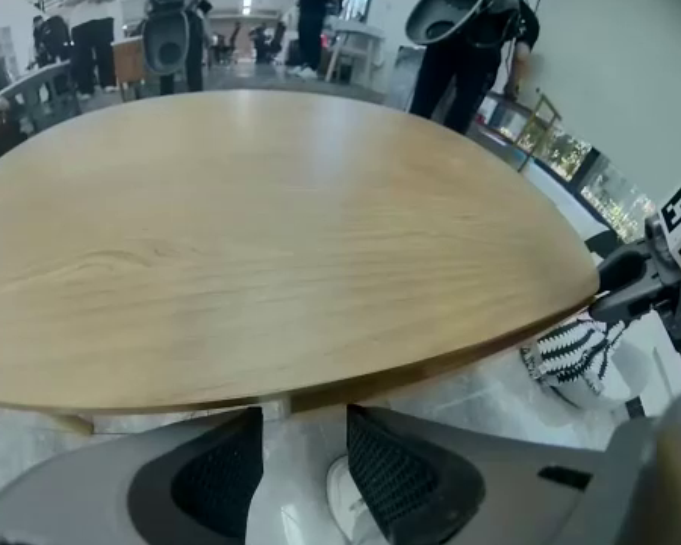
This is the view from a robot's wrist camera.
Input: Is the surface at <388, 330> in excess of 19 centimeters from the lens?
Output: No.
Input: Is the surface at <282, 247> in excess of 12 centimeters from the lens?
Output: No.
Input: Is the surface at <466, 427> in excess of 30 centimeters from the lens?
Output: Yes.
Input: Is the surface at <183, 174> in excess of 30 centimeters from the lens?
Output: No.
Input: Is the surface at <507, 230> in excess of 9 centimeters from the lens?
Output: Yes.
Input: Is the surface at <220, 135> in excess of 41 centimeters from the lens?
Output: No.
